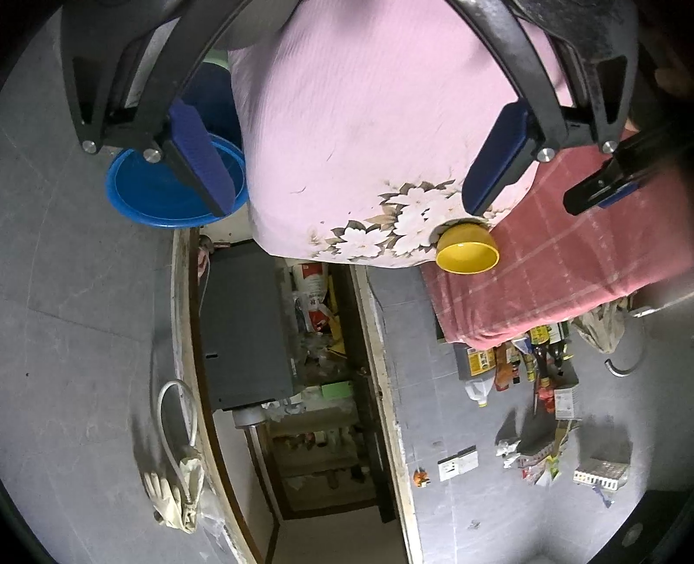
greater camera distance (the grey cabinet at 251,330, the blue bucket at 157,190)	the grey cabinet
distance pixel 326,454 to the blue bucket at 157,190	2189 mm
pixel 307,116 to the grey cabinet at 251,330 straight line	1146 mm
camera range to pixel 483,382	766 mm
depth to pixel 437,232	539 mm
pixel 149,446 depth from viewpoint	560 mm
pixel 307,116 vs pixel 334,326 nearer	pixel 307,116
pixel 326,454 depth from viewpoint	1905 mm
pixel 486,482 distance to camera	788 mm
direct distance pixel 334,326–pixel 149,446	1396 mm
